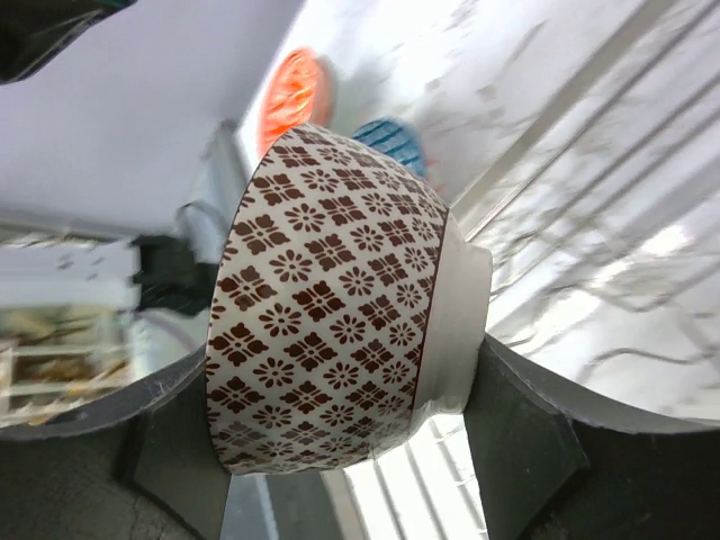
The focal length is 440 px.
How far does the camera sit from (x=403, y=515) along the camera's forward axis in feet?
0.218

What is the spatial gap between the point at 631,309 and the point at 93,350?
13.518ft

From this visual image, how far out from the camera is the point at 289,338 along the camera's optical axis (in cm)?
9.8

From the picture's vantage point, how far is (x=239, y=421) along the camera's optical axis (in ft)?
0.231

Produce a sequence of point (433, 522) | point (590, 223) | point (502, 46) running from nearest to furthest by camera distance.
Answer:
1. point (433, 522)
2. point (590, 223)
3. point (502, 46)

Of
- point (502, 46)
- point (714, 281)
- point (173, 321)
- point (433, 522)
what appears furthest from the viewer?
point (173, 321)

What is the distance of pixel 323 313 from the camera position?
100 millimetres

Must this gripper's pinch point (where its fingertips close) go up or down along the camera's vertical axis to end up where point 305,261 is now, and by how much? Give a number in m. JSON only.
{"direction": "up", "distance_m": 0.023}

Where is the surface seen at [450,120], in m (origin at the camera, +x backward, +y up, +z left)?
(-0.364, 0.125, -0.077)

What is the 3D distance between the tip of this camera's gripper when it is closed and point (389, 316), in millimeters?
45

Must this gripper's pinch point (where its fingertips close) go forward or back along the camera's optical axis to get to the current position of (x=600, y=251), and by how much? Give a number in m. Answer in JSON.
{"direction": "forward", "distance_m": 0.116}

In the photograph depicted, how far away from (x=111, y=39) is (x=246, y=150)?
0.223 m

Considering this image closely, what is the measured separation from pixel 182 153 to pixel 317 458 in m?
0.786

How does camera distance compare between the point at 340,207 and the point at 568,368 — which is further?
the point at 568,368

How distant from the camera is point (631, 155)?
0.843 ft

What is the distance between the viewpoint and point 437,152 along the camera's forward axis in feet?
1.220

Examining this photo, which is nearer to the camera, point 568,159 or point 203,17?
point 568,159

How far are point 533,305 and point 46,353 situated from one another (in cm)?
410.8

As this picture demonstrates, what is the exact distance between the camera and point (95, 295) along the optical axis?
457 mm

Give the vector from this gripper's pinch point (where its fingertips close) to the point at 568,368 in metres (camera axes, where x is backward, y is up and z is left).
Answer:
(-0.124, -0.040, -0.133)

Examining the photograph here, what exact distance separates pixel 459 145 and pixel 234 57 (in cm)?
46.6

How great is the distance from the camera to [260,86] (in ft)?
2.297

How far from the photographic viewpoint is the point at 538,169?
0.988ft

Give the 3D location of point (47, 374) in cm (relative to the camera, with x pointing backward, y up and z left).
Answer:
(-338.4, -80.0, 241.3)

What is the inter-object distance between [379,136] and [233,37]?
424 millimetres

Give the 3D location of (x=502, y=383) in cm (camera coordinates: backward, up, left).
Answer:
(-10.5, -2.7, -3.4)

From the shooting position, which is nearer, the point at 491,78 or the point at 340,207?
the point at 340,207
